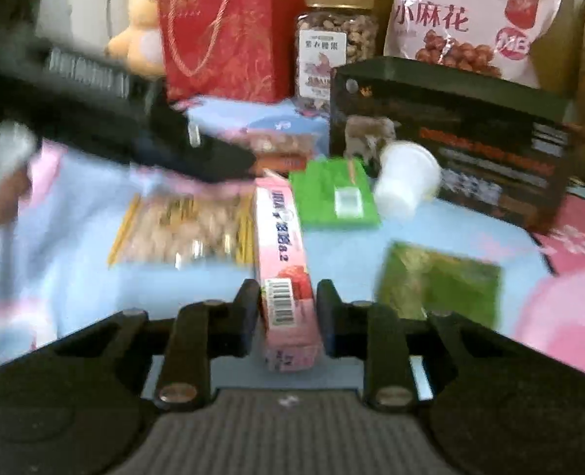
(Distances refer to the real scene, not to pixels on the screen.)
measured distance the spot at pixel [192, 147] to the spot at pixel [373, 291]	12 centimetres.
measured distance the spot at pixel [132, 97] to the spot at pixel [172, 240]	11 centimetres.
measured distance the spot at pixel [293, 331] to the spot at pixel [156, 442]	8 centimetres.
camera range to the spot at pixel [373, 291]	19 centimetres.
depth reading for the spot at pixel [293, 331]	13 centimetres.
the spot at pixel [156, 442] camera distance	5 centimetres.
